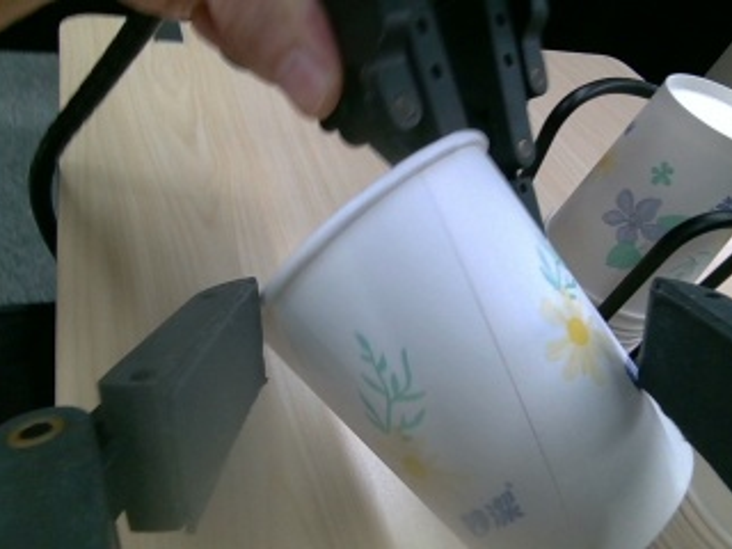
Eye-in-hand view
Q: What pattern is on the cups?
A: Flowers and leaves
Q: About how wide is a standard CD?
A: A standard CD is about 12 centimetres across.
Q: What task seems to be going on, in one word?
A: Grasping
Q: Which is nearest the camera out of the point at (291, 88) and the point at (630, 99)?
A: point at (291, 88)
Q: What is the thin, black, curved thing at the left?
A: It looks like a black cable.
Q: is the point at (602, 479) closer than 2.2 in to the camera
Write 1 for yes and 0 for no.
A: 0
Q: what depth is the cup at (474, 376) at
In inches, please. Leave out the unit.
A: 3.6
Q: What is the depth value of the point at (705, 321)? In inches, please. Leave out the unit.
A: 2.8
